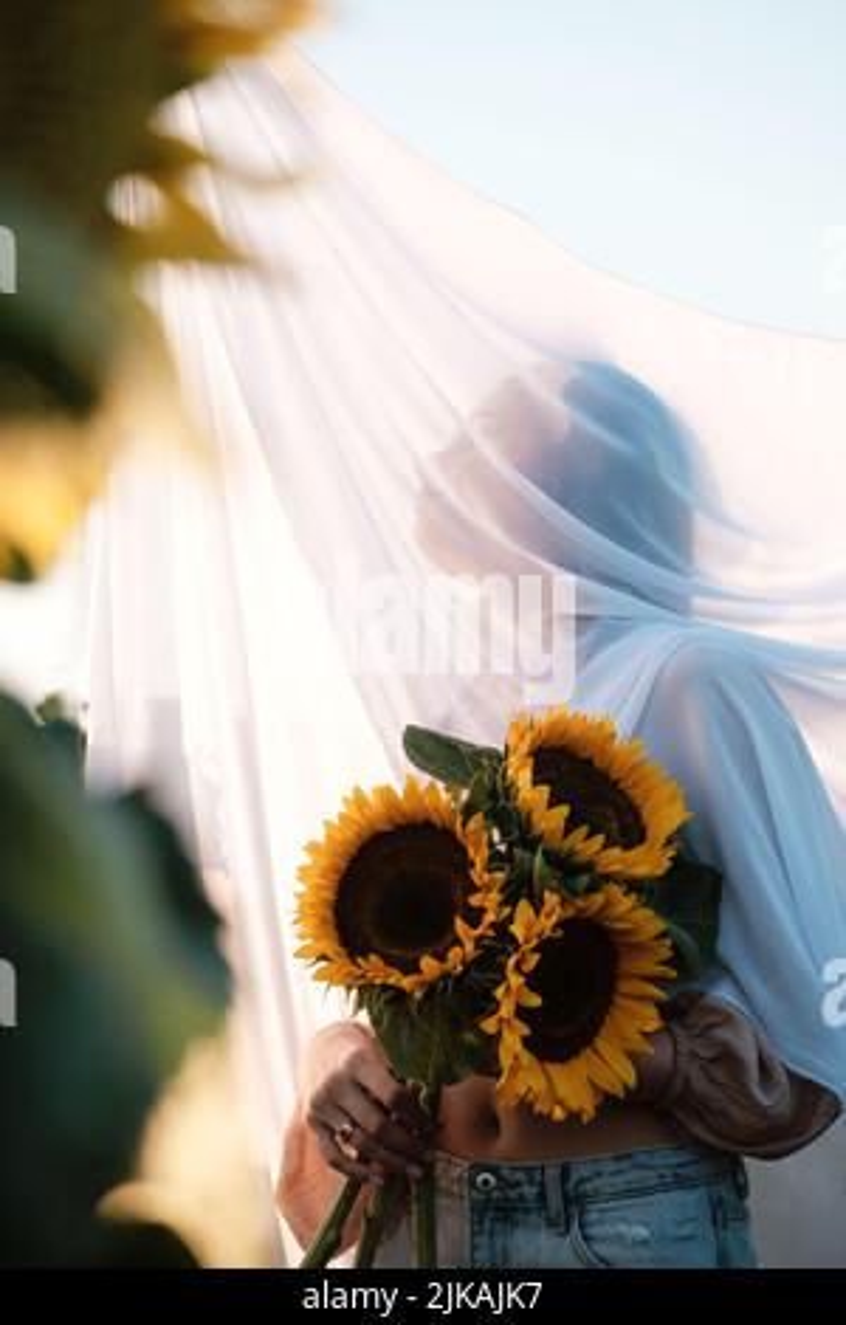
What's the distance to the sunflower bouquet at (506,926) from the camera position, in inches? 80.3 inches.
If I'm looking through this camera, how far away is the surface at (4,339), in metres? 1.146 metres.
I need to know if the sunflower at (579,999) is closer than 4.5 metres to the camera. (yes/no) Yes.
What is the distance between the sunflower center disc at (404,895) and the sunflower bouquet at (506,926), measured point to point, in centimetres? 9.0 centimetres.
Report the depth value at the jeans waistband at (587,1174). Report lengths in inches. 85.1 inches.
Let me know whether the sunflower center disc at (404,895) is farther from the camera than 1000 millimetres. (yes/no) Yes.
